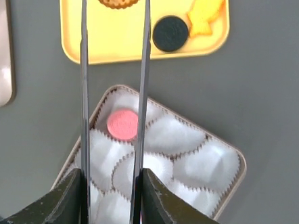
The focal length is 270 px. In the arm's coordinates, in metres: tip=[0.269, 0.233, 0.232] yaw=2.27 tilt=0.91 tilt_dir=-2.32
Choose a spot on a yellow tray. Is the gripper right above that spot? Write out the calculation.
Yellow tray: at (200, 40)
Where the gripper would land: (138, 157)
Gap right in the image ≈ 0.080 m
Gap up in the image ≈ 0.153 m
Image right, in the arm's axes = (cos(yaw), sin(yaw)) = (cos(2.27), sin(2.27)) = (-0.644, 0.765)
Image up, in the arm's axes = (-sin(yaw), cos(yaw)) = (-0.765, -0.644)
Move = gap right × image right + gap up × image up = 0.080 × (-0.644, 0.765) + 0.153 × (-0.765, -0.644) = (-0.169, -0.037) m
Target = tip + move = (0.269, 0.233) + (-0.169, -0.037) = (0.100, 0.196) m
Distance to move = √((-0.169)² + (-0.037)²) = 0.173 m
Lined up (within 0.02 m)? 0.173 ≥ 0.02, so no
